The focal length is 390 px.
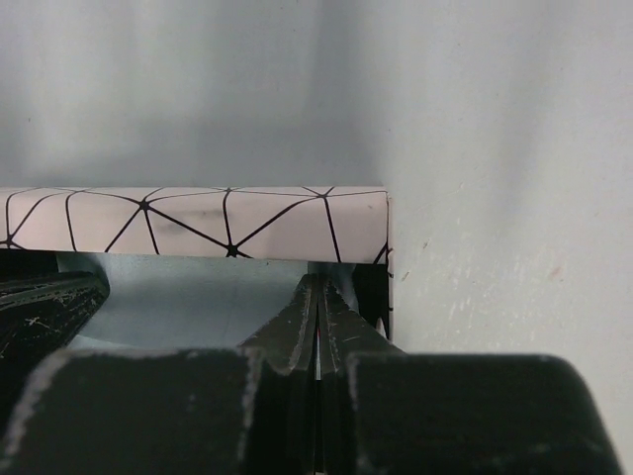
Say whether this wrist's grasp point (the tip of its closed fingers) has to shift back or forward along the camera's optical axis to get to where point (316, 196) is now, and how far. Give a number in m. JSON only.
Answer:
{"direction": "back", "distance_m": 0.020}

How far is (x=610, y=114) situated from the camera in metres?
0.13

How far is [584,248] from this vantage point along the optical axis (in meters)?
0.14

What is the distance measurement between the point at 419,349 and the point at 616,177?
0.09m

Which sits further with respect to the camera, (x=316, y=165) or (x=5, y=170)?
(x=5, y=170)

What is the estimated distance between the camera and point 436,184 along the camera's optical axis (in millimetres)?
142

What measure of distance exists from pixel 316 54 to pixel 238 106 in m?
0.04

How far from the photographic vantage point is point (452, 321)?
0.15 meters

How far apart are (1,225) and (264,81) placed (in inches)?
4.31

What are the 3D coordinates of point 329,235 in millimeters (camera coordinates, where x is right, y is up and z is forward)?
(3, 2, 124)

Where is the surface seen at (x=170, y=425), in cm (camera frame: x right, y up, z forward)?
(-1.2, -1.5, 3.1)

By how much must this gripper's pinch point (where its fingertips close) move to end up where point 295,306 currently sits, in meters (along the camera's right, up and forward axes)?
(-0.006, -0.002, -0.040)

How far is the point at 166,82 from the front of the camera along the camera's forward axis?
0.15 metres

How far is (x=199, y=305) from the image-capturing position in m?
0.17

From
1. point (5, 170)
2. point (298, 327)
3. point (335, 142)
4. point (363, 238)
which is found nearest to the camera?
point (298, 327)

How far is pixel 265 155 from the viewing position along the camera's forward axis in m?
0.15

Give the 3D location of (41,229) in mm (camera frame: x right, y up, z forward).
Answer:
(-100, 4, 137)

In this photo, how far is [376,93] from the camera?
139 millimetres

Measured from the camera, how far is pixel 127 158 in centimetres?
15.9

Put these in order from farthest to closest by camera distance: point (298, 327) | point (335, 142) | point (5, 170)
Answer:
point (5, 170)
point (335, 142)
point (298, 327)

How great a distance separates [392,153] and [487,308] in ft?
0.23

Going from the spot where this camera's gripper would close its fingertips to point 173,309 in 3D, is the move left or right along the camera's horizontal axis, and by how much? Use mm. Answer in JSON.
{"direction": "left", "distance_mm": 63}

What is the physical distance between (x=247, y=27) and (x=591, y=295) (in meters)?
0.16

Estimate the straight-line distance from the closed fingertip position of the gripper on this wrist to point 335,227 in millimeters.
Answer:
34

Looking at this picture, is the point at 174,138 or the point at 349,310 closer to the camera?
the point at 349,310

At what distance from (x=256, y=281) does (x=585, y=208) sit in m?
0.13
